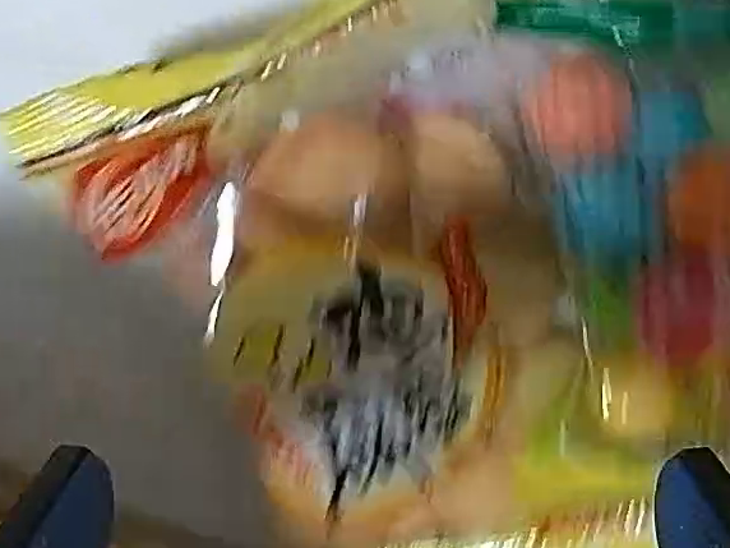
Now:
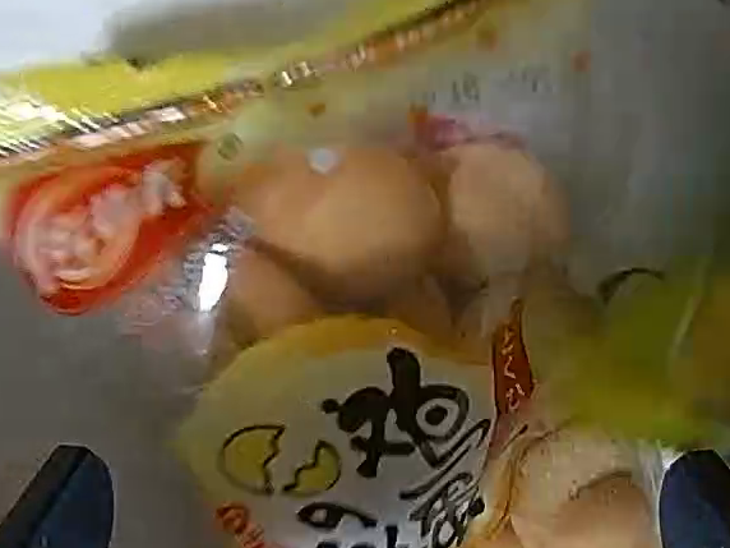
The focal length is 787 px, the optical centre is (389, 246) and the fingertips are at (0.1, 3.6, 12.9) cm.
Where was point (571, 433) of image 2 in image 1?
[541, 352]
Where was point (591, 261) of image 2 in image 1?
[529, 189]
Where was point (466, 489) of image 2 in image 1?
[442, 385]
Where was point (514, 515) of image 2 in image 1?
[496, 423]
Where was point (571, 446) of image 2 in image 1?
[542, 363]
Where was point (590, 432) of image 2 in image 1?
[558, 352]
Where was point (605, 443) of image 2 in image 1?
[573, 360]
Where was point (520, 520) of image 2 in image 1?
[501, 427]
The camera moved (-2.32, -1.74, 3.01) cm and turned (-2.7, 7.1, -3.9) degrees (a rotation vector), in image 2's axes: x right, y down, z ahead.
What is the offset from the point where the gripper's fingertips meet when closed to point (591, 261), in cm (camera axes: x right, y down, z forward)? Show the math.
Same point in image 1: (529, 189)
Lens distortion: small
Without the rotation = (529, 189) rotated by (2.7, -7.1, 3.9) degrees = (435, 159)
Disparity in x = 435 - 591 = -156 px
Pixels from centre = 435 - 389 = 46 px
Depth = (focal length * move right - pixels from centre * move ahead) / disparity = (787 * (-2.32) - 46 * 3.01) / (-156) = (-1825.84 - 138.46) / (-156) = -1964.3 / (-156) = 12.6 cm
Right of the camera = (x - centre x) * depth / focal length = (591 - 389) * 12.6 / 787 = 3.2 cm
Down from the camera = (y - centre y) * depth / focal length = (261 - 246) * 12.6 / 787 = 0.2 cm
From the fingertips = (right, down, depth) - fingertips = (3.2, 0.2, 12.6) - (0.1, 3.6, 12.9) = (3.1, -3.4, -0.3) cm
If I closed now, would that point be between the fingertips? no
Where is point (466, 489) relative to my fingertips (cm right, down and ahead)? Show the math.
Same point in image 1: (442, 385)
Lens distortion: small
Without the rotation = (442, 385) rotated by (2.7, -7.1, 3.9) degrees = (336, 347)
Disparity in y = 347 - 489 = -142 px
Pixels from centre = 347 - 246 = 101 px
Depth = (focal length * move down - pixels from centre * move ahead) / disparity = (787 * (-1.74) - 101 * 3.01) / (-142) = (-1369.38 - 304.01) / (-142) = -1673.39 / (-142) = 11.8 cm
Right of the camera: about 1.2 cm
Down from the camera: about 3.8 cm
From the fingertips = (right, down, depth) - fingertips = (1.2, 3.8, 11.8) - (0.1, 3.6, 12.9) = (1.1, 0.2, -1.1) cm
If I closed now, would that point be between the fingertips? yes
